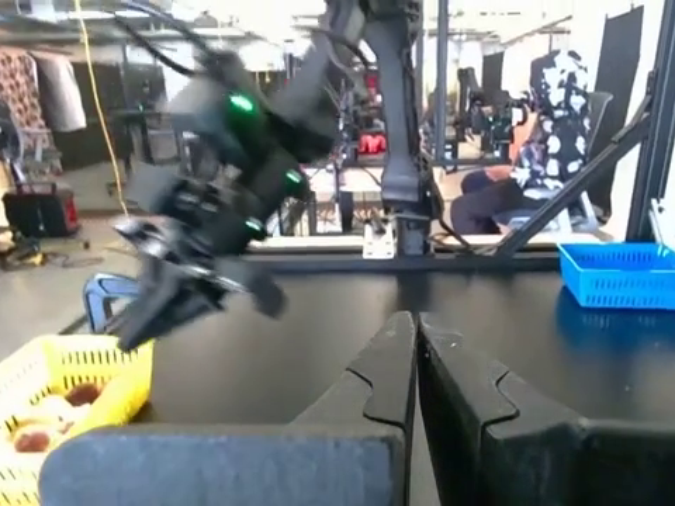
Is it pixel (63, 248) or pixel (596, 284) that's closer to the camera?
=> pixel (596, 284)
How far back from the lens is pixel (18, 301)?
=> 2.73 m
I need to know: is pixel (27, 194) nearer the camera than pixel (328, 343) is? Write 1 for yes and 0 for no.
=> 0
